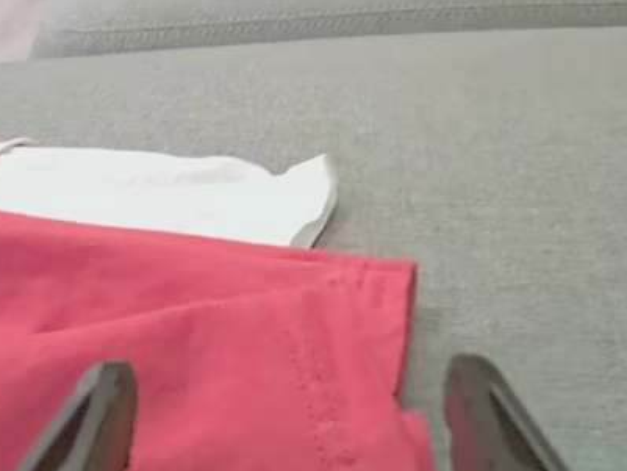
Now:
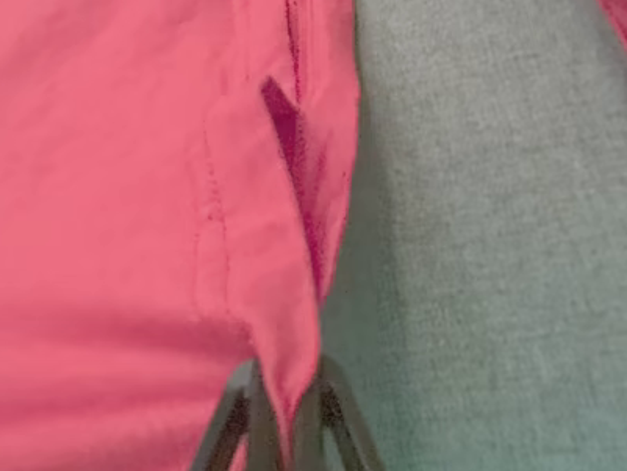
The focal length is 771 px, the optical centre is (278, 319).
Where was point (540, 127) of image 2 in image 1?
out of view
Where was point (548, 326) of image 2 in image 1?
out of view
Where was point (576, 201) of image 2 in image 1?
out of view
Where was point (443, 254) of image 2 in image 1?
out of view
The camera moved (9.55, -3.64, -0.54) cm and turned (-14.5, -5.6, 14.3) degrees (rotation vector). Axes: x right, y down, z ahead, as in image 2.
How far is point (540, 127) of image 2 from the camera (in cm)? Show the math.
Match in image 1: out of view, so can't triangulate
Estimated depth ≈ 17.0 cm
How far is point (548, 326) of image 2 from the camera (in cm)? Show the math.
Match in image 1: out of view, so can't triangulate
Estimated depth ≈ 14.7 cm
